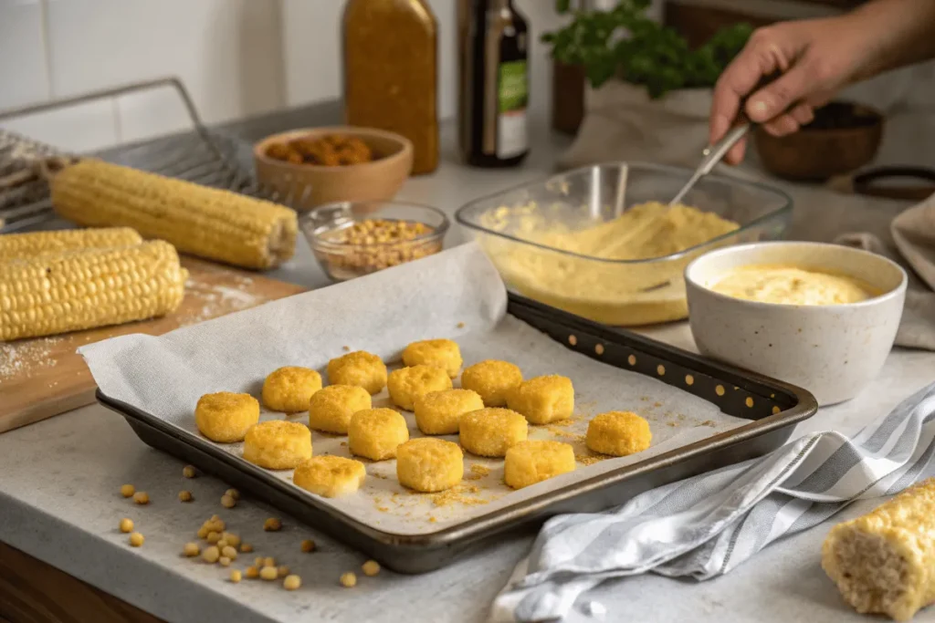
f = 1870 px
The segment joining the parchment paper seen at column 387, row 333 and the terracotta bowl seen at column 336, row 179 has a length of one foot.
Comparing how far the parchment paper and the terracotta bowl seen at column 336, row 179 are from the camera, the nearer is the parchment paper.
